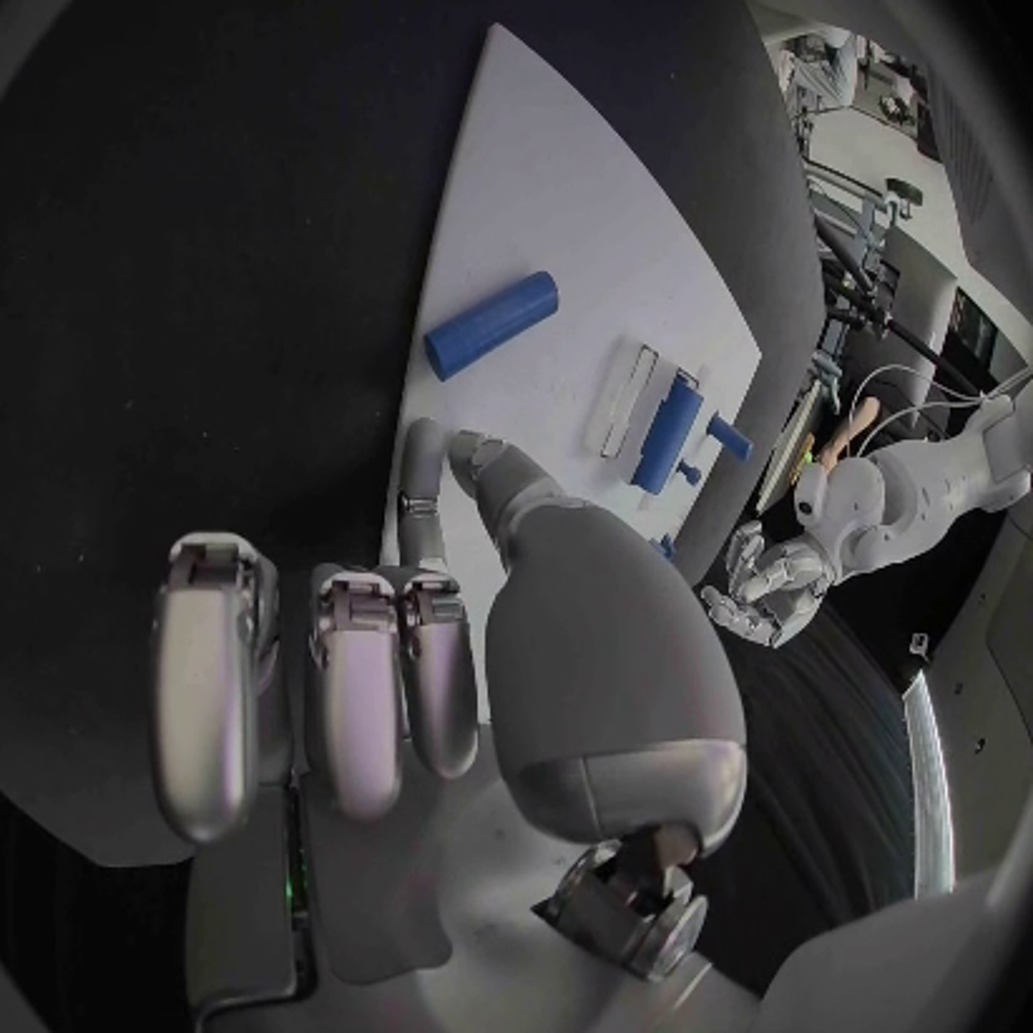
The loose cylinder measures 1.5 centimeters across.
The distance from the camera to the loose cylinder comes out to 10.8 centimeters.
